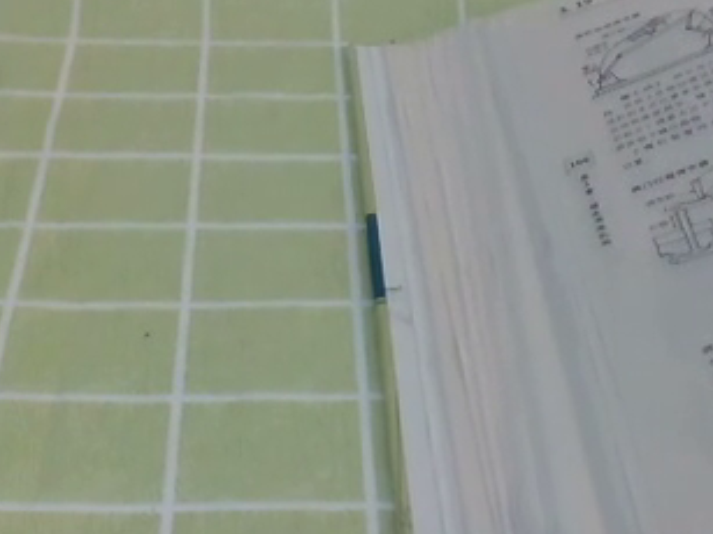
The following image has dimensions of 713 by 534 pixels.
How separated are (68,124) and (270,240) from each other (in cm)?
10.2

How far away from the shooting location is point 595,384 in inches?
14.58

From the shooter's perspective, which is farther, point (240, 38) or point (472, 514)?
point (240, 38)

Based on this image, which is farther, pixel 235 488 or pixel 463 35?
pixel 463 35

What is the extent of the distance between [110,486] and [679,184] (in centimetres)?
19.1

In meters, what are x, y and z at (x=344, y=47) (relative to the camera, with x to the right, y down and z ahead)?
(-0.004, -0.084, 0.548)

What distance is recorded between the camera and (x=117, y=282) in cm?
42.4

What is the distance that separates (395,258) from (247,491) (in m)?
0.108

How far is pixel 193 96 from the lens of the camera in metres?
0.517

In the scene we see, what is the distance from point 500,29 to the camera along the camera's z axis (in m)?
0.540

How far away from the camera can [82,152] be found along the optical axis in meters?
0.484

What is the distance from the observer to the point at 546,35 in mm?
522

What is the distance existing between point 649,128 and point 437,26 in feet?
0.445

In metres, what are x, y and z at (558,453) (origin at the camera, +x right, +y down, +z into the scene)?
(0.051, 0.048, 0.354)

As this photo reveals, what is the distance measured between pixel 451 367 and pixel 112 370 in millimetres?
95

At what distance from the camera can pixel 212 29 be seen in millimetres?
559

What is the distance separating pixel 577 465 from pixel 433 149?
164 millimetres

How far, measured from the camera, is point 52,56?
1.766 ft

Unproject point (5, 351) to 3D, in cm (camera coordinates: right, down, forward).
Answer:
(-9.9, 2.4, 39.6)

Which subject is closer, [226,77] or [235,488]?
[235,488]

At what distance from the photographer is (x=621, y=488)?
339 millimetres
